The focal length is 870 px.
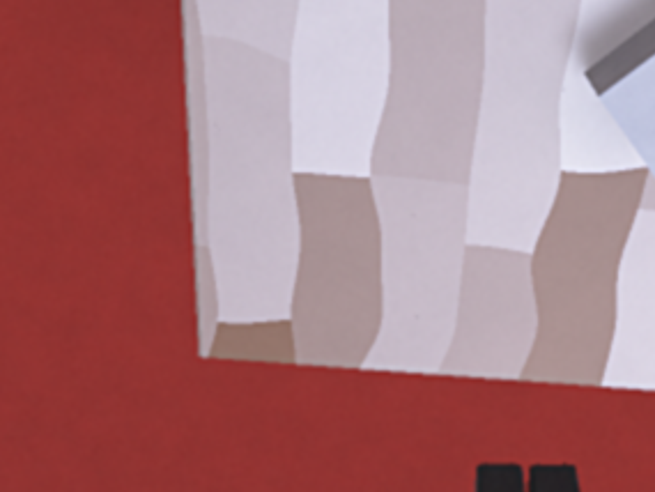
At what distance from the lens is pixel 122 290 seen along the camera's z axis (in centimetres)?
152.7

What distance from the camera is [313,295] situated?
0.50 metres

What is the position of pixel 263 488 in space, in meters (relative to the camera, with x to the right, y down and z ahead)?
(-0.122, 0.473, 1.689)

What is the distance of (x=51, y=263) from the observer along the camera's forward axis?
151.7 centimetres

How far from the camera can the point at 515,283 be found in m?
0.48

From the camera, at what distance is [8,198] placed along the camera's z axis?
4.836 ft

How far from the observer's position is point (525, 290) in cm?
48.2

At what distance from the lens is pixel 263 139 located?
18.14 inches

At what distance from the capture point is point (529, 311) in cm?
48.8

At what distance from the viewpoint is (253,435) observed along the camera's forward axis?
5.366ft
